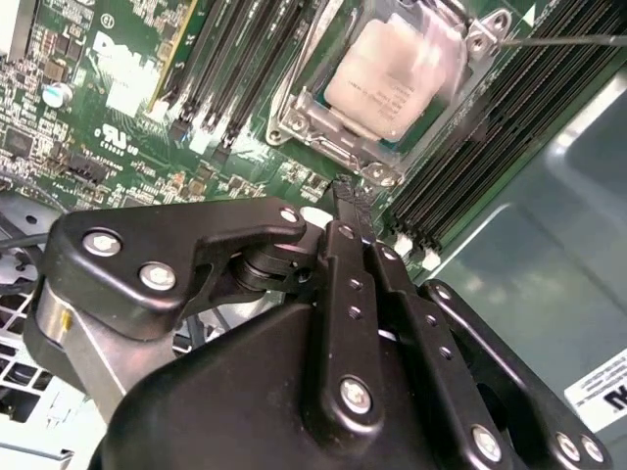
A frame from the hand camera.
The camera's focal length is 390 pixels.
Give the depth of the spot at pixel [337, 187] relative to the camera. It's about 157 mm away.
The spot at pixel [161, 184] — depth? Roughly 199 mm.
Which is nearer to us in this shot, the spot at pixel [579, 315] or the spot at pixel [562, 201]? Looks like the spot at pixel [579, 315].
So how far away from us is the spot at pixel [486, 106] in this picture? Approximately 183 mm.
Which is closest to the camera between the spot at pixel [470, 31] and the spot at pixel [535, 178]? The spot at pixel [470, 31] is in front.
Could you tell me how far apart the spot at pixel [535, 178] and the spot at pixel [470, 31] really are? About 81 mm.
